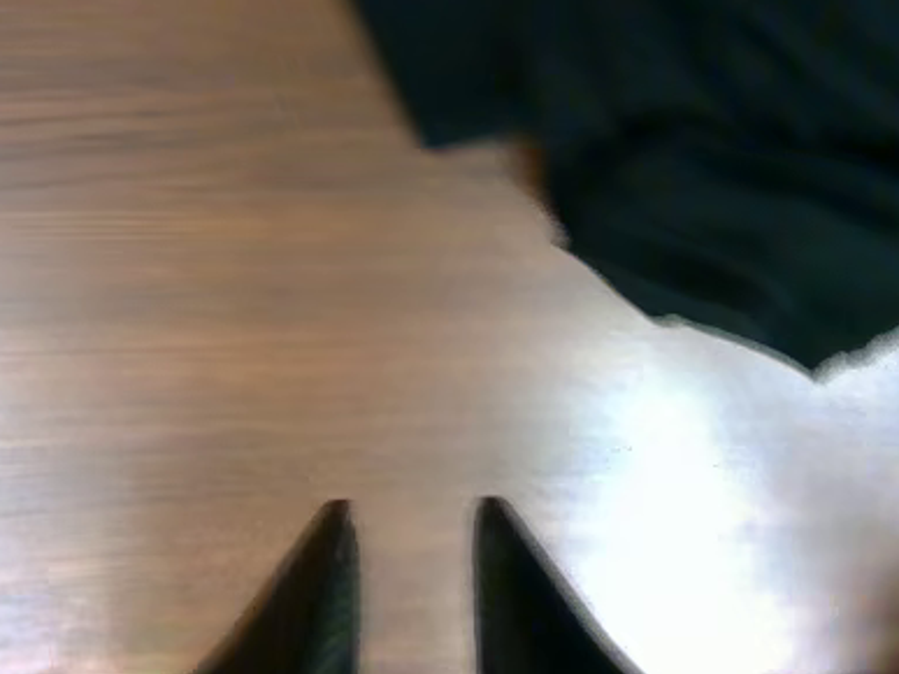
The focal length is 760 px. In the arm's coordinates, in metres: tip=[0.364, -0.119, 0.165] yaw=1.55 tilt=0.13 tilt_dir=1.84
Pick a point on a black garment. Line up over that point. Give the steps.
Black garment: at (816, 49)
Spot straight below the gripper: (356, 160)
Gap right in the picture ≈ 0.147 m
Gap up in the picture ≈ 0.038 m
Picture right, in the arm's axes = (cos(yaw), sin(yaw)) = (cos(1.55), sin(1.55)) = (0.021, 1.000)
Picture up, in the arm's axes = (-sin(yaw), cos(yaw)) = (-1.000, 0.021)
Move = gap right · picture right + gap up · picture up = 0.147 · (0.021, 1.000) + 0.038 · (-1.000, 0.021) = (-0.035, 0.148) m
Target = tip + move = (0.364, -0.119) + (-0.035, 0.148) = (0.329, 0.029) m
Length of the move = √((-0.035)² + 0.148²) = 0.152 m
Lined up before the move (within 0.02 m)? 0.152 ≥ 0.02, so no
